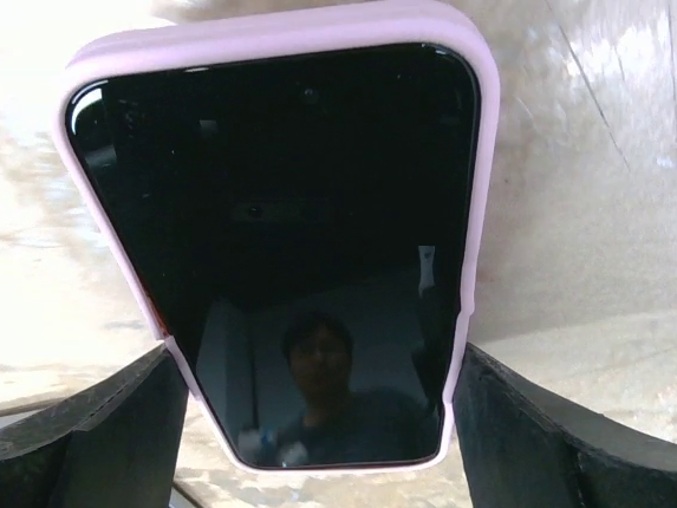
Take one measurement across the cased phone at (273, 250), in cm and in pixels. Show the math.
Actual size ≈ 7.3 cm
Edge pixels: (122, 269), (482, 224)
Size in pixels = √((482 − 122)² + (269 − 224)²) = 363 px
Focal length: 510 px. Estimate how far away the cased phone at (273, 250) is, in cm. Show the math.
Depth = focal length × actual size / size in pixels = 510 × 7.3 / 363 = 10.3 cm
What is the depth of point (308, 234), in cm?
10.1
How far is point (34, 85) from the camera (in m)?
0.12
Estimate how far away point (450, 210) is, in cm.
9.5
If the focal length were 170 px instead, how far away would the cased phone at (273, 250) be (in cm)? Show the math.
Depth = focal length × actual size / size in pixels = 170 × 7.3 / 363 = 3.4 cm
